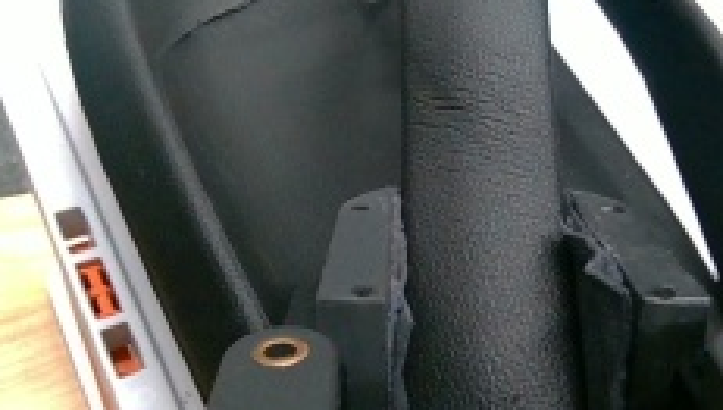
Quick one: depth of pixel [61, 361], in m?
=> 0.287
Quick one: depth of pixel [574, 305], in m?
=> 0.090
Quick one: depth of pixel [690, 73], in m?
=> 0.203
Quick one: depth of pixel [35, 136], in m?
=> 0.145
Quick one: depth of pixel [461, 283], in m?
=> 0.091
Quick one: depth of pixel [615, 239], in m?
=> 0.090
